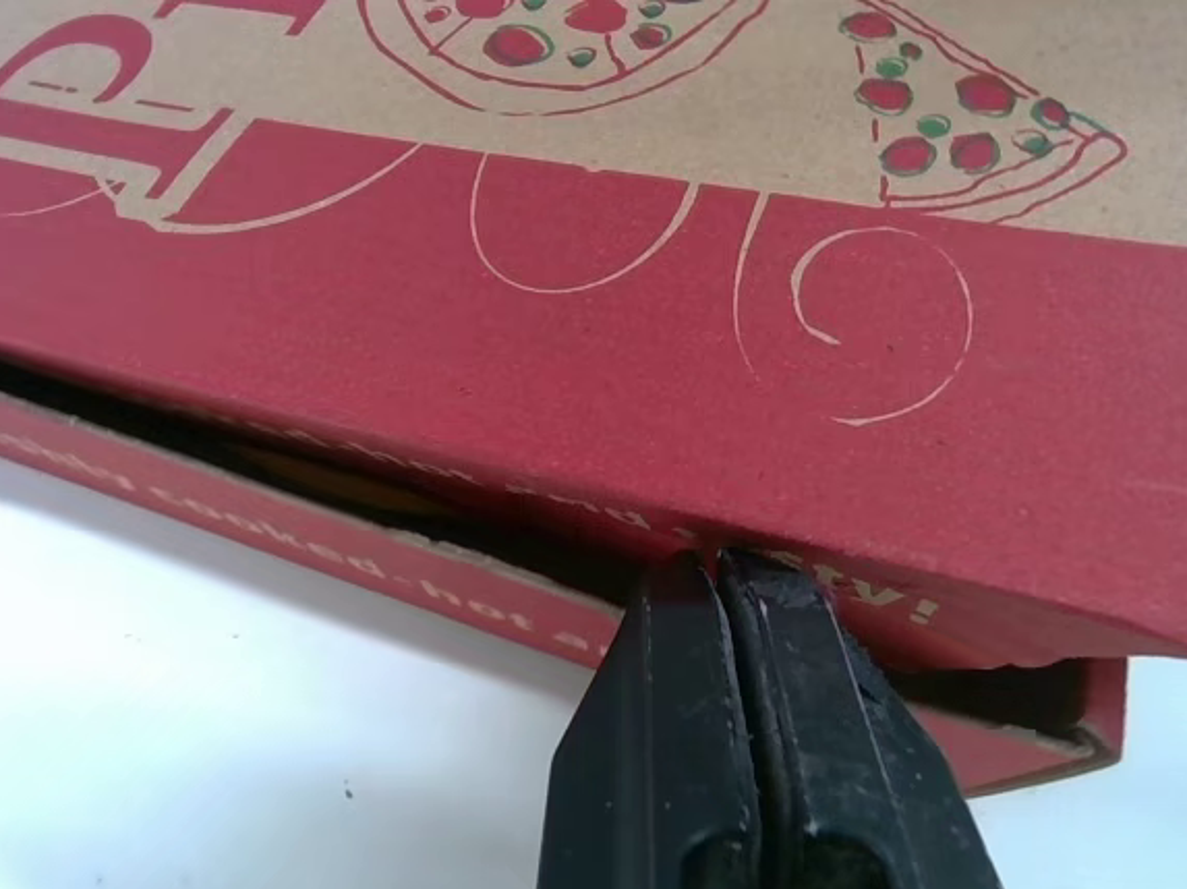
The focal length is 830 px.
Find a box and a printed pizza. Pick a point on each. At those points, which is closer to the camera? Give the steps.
Box: at (902, 299), depth ≈ 9.6 cm
Printed pizza: at (506, 56), depth ≈ 12.8 cm
Comparison: 9.6 < 12.8
Closer: box
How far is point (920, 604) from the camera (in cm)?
8.8
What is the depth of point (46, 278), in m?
0.114
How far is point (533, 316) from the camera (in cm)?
10.1
